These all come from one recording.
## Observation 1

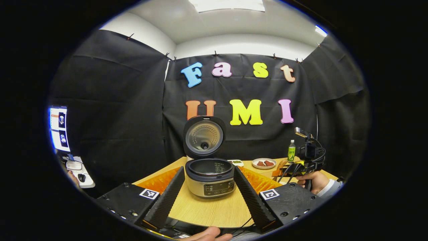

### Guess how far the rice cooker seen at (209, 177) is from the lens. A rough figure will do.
about 35 centimetres

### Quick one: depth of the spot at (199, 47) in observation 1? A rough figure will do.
about 160 centimetres

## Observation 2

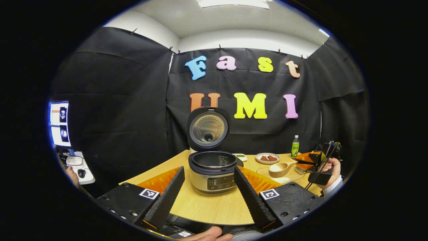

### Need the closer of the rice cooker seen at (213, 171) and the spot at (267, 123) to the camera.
the rice cooker seen at (213, 171)

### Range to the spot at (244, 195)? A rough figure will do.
about 9 centimetres

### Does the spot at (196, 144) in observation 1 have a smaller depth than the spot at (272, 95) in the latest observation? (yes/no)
yes

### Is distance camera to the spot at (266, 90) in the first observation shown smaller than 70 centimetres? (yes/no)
no

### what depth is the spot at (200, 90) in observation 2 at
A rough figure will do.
about 110 centimetres

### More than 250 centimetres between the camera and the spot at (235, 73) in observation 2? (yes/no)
no

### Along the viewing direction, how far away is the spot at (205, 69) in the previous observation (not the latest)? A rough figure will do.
about 113 centimetres

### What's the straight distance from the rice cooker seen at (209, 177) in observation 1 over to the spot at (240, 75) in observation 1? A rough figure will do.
about 117 centimetres

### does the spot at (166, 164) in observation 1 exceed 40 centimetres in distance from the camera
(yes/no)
yes

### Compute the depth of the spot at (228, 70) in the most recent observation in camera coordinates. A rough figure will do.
about 106 centimetres

